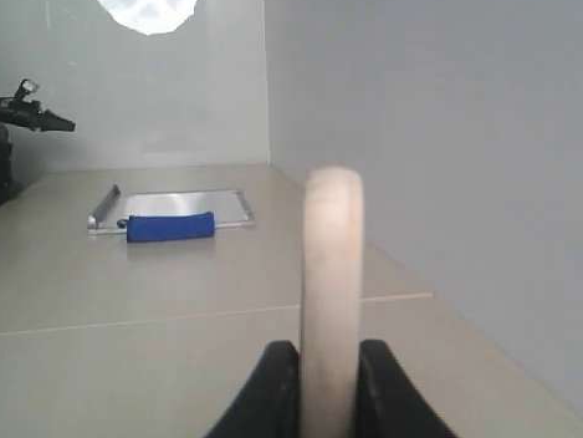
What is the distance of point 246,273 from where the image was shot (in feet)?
2.88

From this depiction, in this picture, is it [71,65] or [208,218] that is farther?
[71,65]

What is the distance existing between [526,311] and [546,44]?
23.9 centimetres

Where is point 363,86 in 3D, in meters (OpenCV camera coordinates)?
(0.120, -0.221, 1.017)

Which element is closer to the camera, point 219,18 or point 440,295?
point 440,295

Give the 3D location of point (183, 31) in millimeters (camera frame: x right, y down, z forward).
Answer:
(-340, -591, 1962)

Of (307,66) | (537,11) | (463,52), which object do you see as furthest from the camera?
(307,66)

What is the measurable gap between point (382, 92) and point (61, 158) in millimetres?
1355

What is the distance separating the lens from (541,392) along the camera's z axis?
52.9 centimetres

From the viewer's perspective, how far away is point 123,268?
92.1 cm

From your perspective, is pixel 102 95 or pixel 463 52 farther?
pixel 102 95

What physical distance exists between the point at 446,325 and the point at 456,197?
0.14 m

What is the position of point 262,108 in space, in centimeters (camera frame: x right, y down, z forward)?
(-9.5, -36.9, 205.8)

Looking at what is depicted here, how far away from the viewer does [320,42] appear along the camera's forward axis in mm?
1305

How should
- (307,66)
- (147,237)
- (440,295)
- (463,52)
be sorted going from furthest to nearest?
(307,66) > (147,237) > (440,295) > (463,52)

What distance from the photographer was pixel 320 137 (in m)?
1.35

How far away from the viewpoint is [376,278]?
84.5 centimetres

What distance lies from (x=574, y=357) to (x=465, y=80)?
0.31 m

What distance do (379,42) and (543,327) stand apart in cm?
54.6

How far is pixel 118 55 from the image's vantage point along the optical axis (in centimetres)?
194.2

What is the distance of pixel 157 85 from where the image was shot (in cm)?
198.1

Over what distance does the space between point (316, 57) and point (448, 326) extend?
82.1 centimetres

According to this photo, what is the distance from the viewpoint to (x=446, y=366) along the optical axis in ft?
1.91
